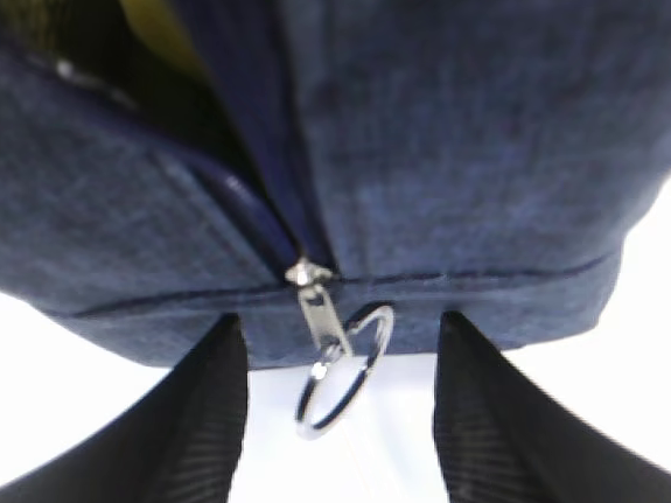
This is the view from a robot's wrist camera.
**Question:** Distance of the surface at [188, 294] from the lens? Roughly is fine. Tell me briefly.
**Answer:** About 97 millimeters from the camera.

**Question:** Distance of the surface at [559, 346] from the lens? Roughly is fine. Tell me briefly.
**Answer:** About 170 millimeters from the camera.

**Question:** Distance of the surface at [11, 306] from the lens? Roughly is fine. Tell me briefly.
**Answer:** About 212 millimeters from the camera.

